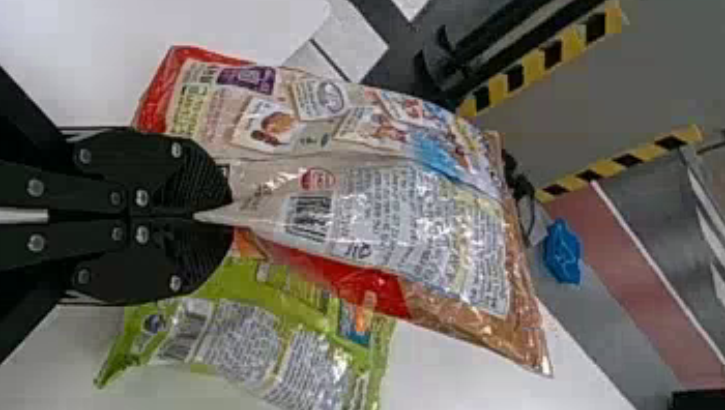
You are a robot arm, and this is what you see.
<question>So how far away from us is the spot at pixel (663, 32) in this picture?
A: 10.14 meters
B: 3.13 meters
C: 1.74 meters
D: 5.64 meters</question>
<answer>C</answer>
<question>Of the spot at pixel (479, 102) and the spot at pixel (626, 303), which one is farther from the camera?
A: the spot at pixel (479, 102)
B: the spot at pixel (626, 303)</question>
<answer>B</answer>
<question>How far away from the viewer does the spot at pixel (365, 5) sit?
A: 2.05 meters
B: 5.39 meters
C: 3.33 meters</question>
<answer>A</answer>
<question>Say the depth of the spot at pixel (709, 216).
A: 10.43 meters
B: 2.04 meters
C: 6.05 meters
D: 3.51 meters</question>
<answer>C</answer>
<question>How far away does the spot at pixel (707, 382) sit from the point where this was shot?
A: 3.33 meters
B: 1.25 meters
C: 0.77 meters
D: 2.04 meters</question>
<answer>A</answer>
